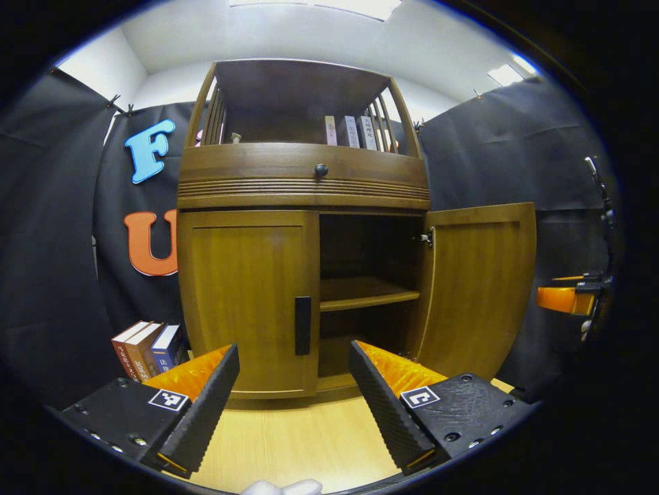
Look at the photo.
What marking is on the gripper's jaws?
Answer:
Each jaw has a square black-and-white marker on it.
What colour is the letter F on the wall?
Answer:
The letter F is light blue.
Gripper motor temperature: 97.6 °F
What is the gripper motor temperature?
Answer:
97.6 °F
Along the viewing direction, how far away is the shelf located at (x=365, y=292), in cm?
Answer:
around 52.7cm
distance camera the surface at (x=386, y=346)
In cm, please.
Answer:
around 63.3cm
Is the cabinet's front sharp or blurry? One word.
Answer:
Sharp
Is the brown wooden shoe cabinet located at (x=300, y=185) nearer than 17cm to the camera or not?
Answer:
no
